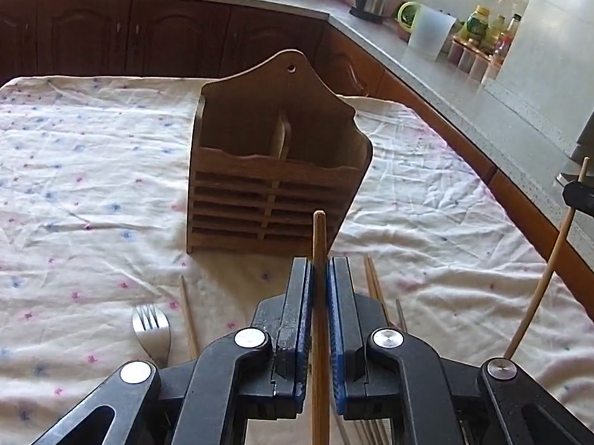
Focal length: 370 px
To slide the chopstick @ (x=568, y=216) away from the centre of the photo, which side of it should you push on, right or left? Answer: Left
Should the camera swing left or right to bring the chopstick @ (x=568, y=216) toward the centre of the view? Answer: Right
